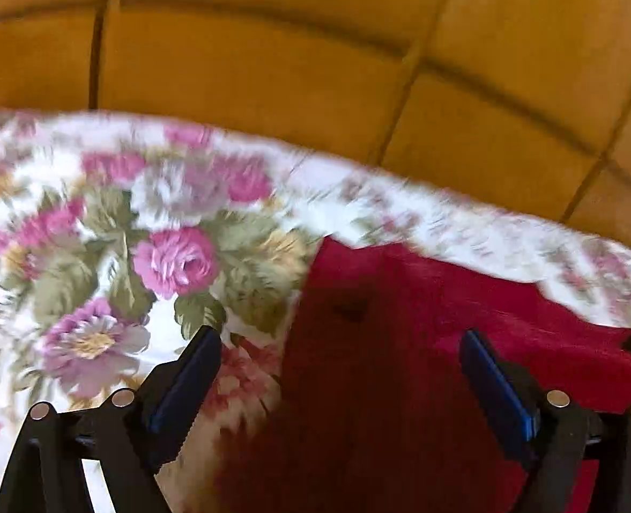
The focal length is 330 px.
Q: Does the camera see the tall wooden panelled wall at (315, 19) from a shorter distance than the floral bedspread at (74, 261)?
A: nope
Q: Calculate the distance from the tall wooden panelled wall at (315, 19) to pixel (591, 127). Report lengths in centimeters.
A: Around 44.0 centimeters, point to point.
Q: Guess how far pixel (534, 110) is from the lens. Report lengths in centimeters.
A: It's 34.9 centimeters away.
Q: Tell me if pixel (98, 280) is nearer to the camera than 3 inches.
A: nope
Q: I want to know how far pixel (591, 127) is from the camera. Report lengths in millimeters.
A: That's 352 millimeters.
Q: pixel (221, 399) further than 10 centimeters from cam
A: yep
